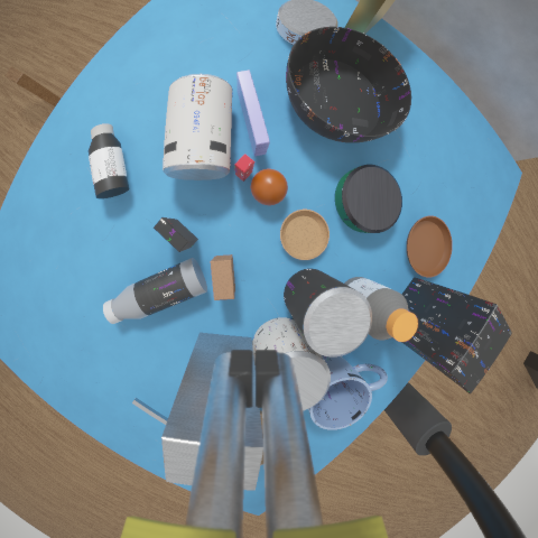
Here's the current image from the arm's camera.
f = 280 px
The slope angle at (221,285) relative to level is 0°.
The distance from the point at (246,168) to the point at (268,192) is 37 mm.
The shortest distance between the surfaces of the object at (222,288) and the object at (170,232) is 29 mm.
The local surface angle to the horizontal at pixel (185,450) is 0°.
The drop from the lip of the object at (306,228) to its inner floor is 9 mm.
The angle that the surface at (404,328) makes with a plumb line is 90°.
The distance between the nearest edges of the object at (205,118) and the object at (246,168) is 5 mm.
